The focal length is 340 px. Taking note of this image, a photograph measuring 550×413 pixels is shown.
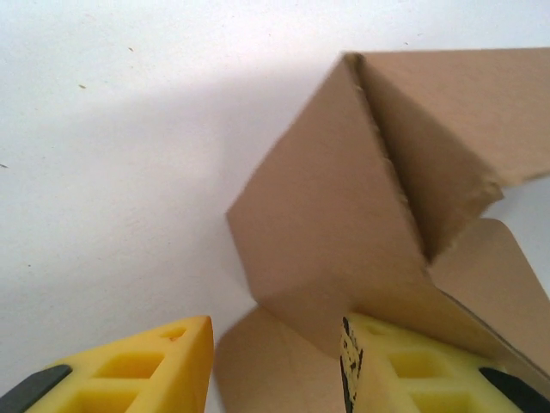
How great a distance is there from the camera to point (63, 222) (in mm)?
128

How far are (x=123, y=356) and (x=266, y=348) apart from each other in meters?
0.079

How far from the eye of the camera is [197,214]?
148 millimetres

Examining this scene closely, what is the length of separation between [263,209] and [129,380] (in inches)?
2.57

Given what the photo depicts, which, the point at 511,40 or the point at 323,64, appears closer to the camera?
the point at 323,64

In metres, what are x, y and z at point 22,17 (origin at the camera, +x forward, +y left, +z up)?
(0.151, 0.113, 0.085)

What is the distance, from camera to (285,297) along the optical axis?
4.70 inches

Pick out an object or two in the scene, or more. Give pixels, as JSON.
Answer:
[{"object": "paper box", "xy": [344, 216]}]

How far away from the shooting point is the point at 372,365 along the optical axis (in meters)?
0.063

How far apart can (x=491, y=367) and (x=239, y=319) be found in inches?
3.82

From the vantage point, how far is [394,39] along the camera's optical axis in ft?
0.805

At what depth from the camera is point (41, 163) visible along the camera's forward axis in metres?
0.133

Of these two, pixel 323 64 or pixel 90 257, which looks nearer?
pixel 90 257

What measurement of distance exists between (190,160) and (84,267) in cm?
6.2

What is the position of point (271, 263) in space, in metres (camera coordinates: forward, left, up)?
(0.120, 0.000, -0.020)

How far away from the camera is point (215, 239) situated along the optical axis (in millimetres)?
147

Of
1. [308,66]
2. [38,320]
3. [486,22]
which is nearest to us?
[38,320]

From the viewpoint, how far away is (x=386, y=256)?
70 millimetres
